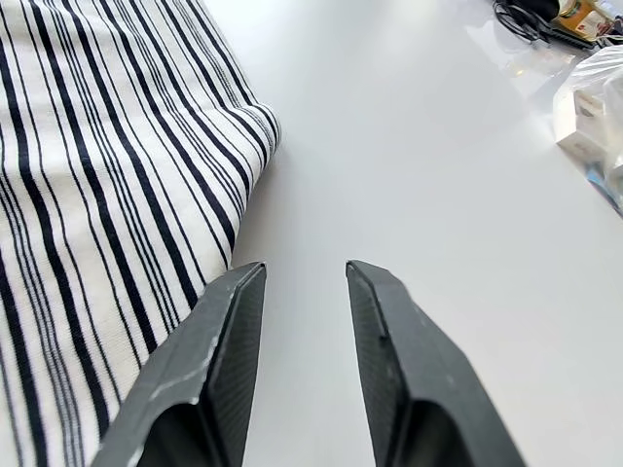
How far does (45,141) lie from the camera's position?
128mm

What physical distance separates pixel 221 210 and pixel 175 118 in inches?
2.71

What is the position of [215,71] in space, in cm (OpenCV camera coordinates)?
(-6.0, -11.6, 19.1)

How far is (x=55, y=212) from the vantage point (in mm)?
116

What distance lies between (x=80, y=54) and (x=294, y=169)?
129 millimetres

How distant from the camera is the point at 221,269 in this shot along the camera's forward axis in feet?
0.412

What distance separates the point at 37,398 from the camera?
0.298 ft

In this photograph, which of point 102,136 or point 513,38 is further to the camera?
point 513,38

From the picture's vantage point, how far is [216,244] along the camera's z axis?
0.127 m

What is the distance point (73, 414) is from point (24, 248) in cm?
6.2

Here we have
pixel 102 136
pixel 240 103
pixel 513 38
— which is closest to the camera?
pixel 102 136

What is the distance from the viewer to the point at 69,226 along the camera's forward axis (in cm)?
11.5

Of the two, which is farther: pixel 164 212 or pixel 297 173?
pixel 297 173

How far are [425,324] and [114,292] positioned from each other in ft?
0.358

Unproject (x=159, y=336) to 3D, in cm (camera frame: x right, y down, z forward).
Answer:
(-5.6, 3.2, 11.0)

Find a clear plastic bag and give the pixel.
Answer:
(584,108)

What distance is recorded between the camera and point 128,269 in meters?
0.116

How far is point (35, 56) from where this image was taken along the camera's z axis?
0.144m
